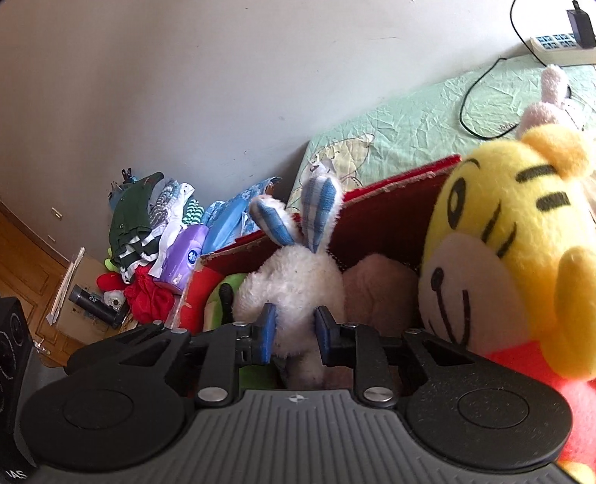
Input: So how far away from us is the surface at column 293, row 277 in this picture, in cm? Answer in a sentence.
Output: The camera sees the surface at column 293, row 277 at a depth of 14.6 cm.
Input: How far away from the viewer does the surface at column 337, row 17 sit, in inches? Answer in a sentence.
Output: Relative to the camera, the surface at column 337, row 17 sits at a depth of 15.2 in.
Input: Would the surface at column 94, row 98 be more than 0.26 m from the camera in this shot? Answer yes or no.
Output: Yes.
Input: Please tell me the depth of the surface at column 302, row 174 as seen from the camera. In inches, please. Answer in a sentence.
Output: In this image, the depth of the surface at column 302, row 174 is roughly 20.8 in.
